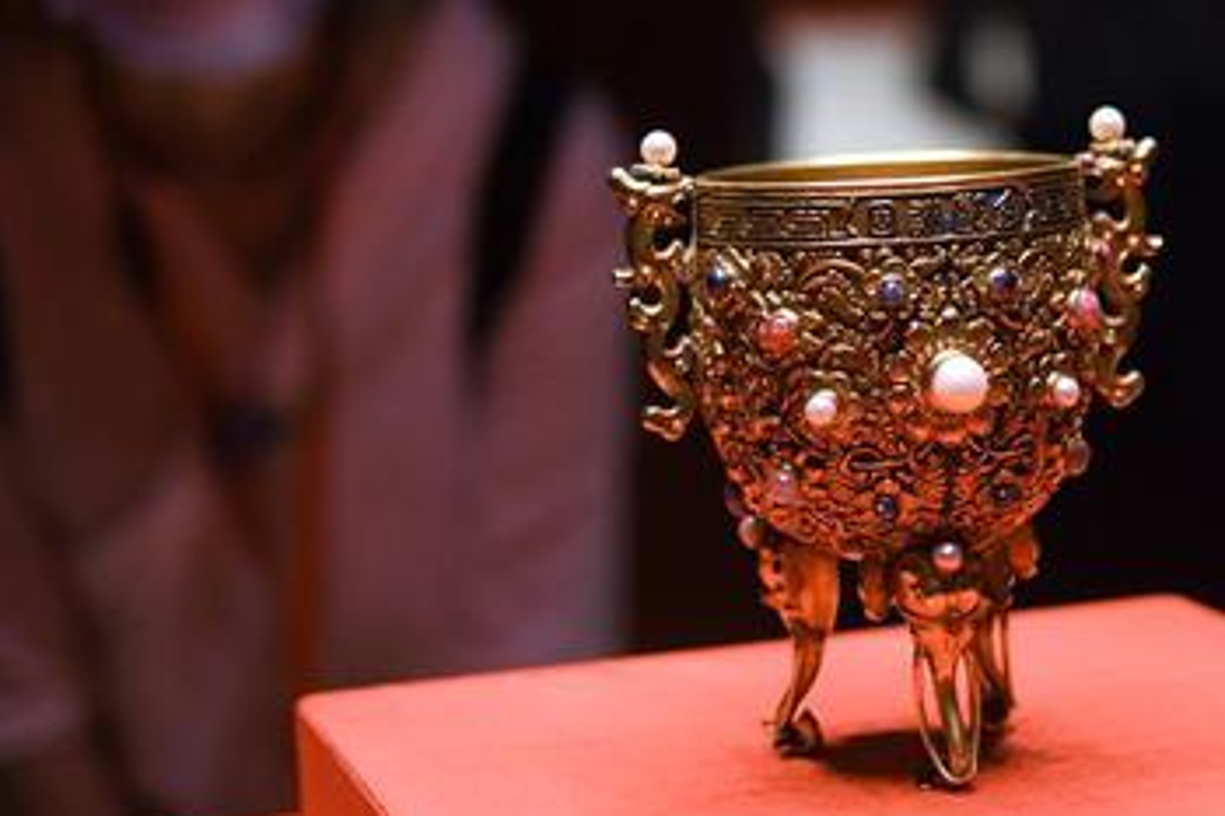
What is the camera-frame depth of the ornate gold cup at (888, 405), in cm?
152.9
